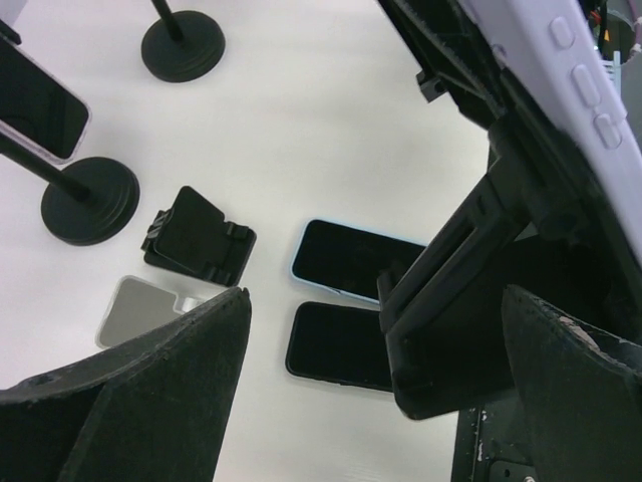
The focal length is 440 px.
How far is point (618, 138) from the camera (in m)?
0.103
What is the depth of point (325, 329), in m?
0.439
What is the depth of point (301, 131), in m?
0.534
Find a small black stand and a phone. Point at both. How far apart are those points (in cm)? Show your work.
Small black stand: pixel (197, 245), depth: about 42.7 cm
Phone: pixel (336, 348), depth: about 43.1 cm
Gap in the image plane: about 17.1 cm
Depth gap = 43.1 - 42.7 = 0.4 cm
Straight-line distance = sqrt(gap in the image plane^2 + depth gap^2) = sqrt(17.1^2 + 0.4^2) = 17.1 cm
